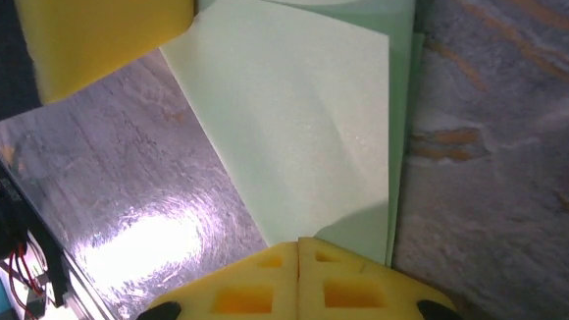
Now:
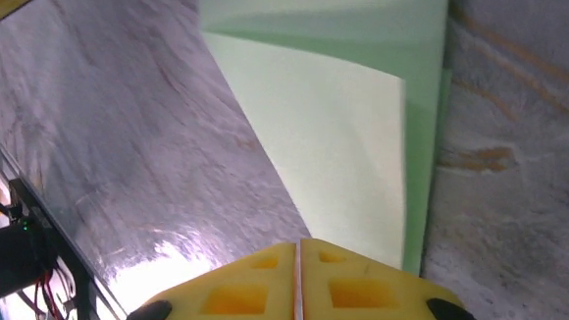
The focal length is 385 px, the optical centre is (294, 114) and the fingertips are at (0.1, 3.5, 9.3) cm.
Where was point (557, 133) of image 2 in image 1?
[545, 110]
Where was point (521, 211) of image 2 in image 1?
[491, 217]
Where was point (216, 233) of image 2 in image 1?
[158, 216]
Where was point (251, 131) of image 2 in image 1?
[181, 101]
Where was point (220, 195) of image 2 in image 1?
[155, 175]
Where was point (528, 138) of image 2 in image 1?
[503, 117]
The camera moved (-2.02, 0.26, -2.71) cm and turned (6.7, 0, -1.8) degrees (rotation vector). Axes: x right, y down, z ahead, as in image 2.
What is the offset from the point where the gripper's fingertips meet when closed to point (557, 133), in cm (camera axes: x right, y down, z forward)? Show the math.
Match in image 1: (545, 110)
Lens distortion: small
Without the rotation = (545, 110) rotated by (-6.7, 0, 1.8) degrees = (546, 163)
Parallax in y = 163 - 133 = 30 px
Pixels from centre = 163 - 114 = 49 px
Depth = (focal length * move down - pixels from centre * move ahead) / parallax = (385 * 0.26 - 49 * (-2.71)) / 30 = (100.1 - (-132.79)) / 30 = 232.89 / 30 = 7.8 cm
Right of the camera = (x - centre x) * depth / focal length = (557 - 294) * 7.8 / 385 = 5.3 cm
Down from the camera = (y - centre y) * depth / focal length = (133 - 114) * 7.8 / 385 = 0.4 cm
From the fingertips = (right, down, depth) - fingertips = (5.3, 0.4, 7.8) - (0.1, 3.5, 9.3) = (5.2, -3.1, -1.5) cm
Between the fingers? no
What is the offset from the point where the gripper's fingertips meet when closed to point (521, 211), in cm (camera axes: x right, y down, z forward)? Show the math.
Match in image 1: (491, 217)
Lens distortion: small
Without the rotation = (491, 217) rotated by (-6.7, 0, 1.8) degrees = (495, 274)
Parallax in y = 274 - 211 = 63 px
Pixels from centre = 274 - 114 = 160 px
Depth = (focal length * move down - pixels from centre * move ahead) / parallax = (385 * 0.26 - 160 * (-2.71)) / 63 = (100.1 - (-433.6)) / 63 = 533.7 / 63 = 8.5 cm
Right of the camera = (x - centre x) * depth / focal length = (521 - 294) * 8.5 / 385 = 5.0 cm
Down from the camera = (y - centre y) * depth / focal length = (211 - 114) * 8.5 / 385 = 2.1 cm
From the fingertips = (right, down, depth) - fingertips = (5.0, 2.1, 8.5) - (0.1, 3.5, 9.3) = (4.9, -1.4, -0.8) cm
Between the fingers? maybe
